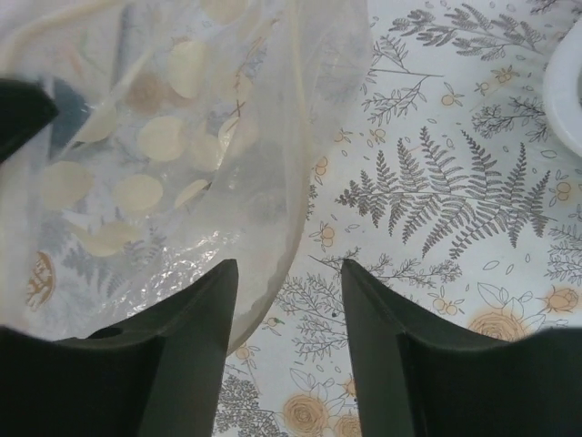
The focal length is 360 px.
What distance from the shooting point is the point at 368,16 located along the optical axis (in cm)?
28.3

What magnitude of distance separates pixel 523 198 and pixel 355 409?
0.218 metres

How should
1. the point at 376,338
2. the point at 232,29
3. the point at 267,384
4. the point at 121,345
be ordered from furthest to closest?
the point at 267,384 > the point at 232,29 > the point at 376,338 > the point at 121,345

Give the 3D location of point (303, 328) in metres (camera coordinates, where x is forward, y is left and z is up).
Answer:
(0.311, -0.010, -0.092)

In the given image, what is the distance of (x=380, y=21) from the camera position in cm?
28.2

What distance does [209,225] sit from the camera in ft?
1.037

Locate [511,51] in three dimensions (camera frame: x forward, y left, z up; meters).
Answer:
(0.263, -0.164, 0.127)

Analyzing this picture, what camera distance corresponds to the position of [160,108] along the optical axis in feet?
1.051

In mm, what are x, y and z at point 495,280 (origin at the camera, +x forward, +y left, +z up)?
(275, -158, -45)

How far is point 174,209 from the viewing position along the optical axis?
0.320 meters

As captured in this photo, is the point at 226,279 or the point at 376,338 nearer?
the point at 376,338

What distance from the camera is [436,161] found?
10.97 inches

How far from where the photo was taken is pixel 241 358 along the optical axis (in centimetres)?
32.6

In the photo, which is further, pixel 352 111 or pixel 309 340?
pixel 309 340

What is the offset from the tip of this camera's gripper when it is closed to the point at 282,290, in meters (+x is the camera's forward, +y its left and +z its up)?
(0.164, 0.006, -0.041)

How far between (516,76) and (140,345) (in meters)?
0.308

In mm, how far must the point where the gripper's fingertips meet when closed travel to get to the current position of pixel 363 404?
60

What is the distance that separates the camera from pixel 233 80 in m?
0.302

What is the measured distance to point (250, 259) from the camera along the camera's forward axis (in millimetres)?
311

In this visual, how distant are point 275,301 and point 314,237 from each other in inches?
2.66

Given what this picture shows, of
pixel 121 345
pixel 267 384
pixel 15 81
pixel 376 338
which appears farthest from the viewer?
pixel 267 384

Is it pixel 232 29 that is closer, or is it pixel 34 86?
pixel 34 86

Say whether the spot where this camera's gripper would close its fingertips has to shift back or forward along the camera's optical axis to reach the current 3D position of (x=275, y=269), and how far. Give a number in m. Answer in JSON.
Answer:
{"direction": "forward", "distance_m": 0.161}

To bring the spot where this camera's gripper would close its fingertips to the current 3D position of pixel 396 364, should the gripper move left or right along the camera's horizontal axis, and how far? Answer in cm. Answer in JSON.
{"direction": "right", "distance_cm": 2.2}

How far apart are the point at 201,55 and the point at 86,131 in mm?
133

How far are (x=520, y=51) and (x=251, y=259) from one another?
26.3cm

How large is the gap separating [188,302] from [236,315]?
9.30 inches
